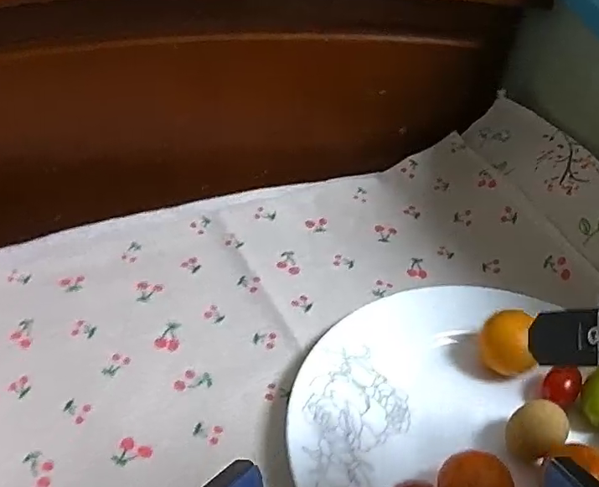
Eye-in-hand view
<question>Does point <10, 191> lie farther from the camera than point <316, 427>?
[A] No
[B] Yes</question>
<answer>[B] Yes</answer>
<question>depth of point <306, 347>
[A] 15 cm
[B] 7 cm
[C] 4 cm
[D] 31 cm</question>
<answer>[D] 31 cm</answer>
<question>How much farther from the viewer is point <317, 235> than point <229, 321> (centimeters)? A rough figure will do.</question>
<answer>6 cm</answer>
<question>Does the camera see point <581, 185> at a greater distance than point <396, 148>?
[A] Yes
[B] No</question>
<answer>[B] No</answer>
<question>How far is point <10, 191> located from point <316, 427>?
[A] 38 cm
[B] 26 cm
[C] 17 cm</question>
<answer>[B] 26 cm</answer>
